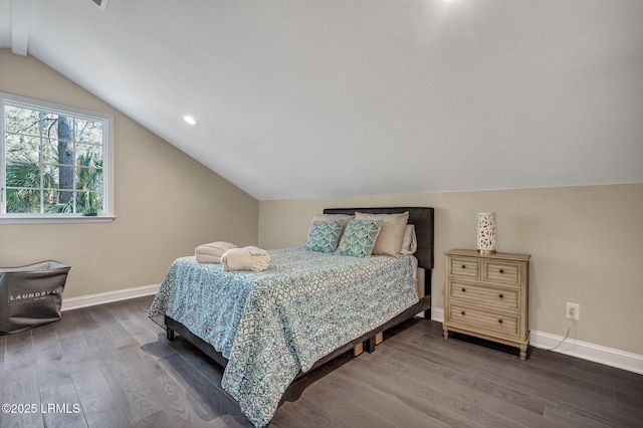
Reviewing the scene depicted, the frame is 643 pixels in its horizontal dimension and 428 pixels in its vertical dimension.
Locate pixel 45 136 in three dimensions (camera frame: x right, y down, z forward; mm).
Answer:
(-2975, -840, 3236)

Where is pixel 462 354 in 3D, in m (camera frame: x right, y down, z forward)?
(1.08, 1.07, 2.30)

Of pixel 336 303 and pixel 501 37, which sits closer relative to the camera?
pixel 501 37

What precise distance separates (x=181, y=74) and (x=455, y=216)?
2819mm

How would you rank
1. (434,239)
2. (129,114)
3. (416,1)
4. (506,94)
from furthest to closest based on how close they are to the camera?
(129,114) → (434,239) → (506,94) → (416,1)

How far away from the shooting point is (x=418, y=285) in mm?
3105

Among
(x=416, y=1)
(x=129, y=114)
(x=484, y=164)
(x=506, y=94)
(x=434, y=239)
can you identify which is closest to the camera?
(x=416, y=1)

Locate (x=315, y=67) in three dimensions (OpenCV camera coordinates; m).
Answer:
(-0.04, -1.01, 2.06)

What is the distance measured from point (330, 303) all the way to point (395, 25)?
171 cm

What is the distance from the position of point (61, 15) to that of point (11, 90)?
1229 millimetres

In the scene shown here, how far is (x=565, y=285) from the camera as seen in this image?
7.66ft

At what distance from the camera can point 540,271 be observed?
2.44 meters

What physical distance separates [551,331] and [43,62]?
5.38 m

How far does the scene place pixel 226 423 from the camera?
1.54 metres

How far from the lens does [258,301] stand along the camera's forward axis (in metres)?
1.66

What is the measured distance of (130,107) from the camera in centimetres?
343

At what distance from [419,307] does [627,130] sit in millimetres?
1988

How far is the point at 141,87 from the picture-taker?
118 inches

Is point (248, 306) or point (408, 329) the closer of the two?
point (248, 306)

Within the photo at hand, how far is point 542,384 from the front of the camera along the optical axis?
1889mm

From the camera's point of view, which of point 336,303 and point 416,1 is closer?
point 416,1

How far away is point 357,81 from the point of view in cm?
207

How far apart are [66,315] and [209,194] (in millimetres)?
2166
